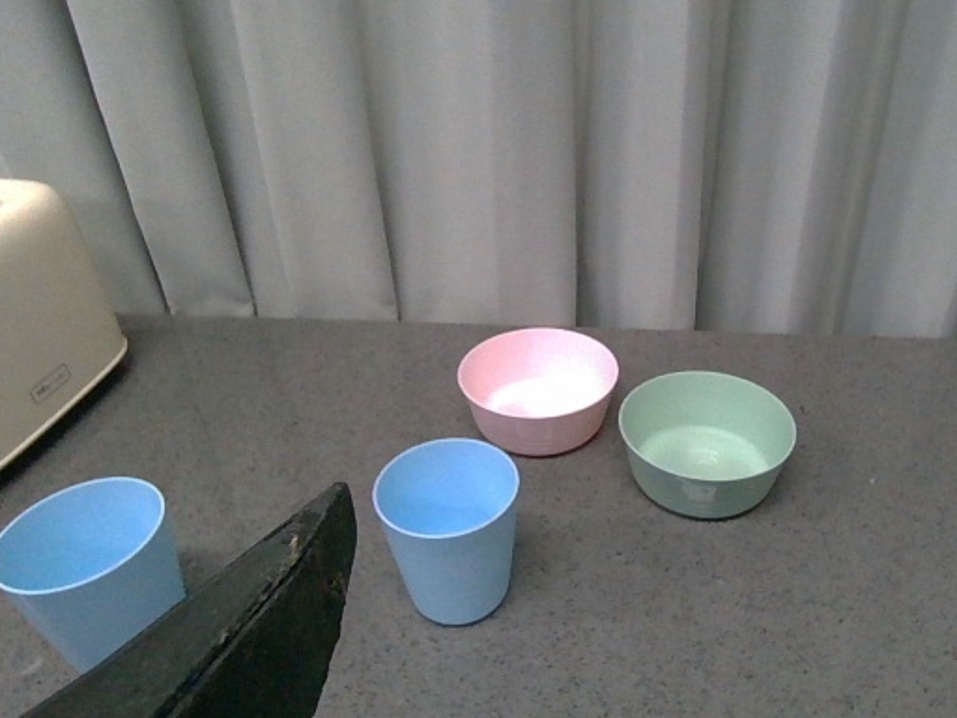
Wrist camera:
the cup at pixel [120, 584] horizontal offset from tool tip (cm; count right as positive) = -22.9
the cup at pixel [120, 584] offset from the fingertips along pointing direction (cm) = 16.7
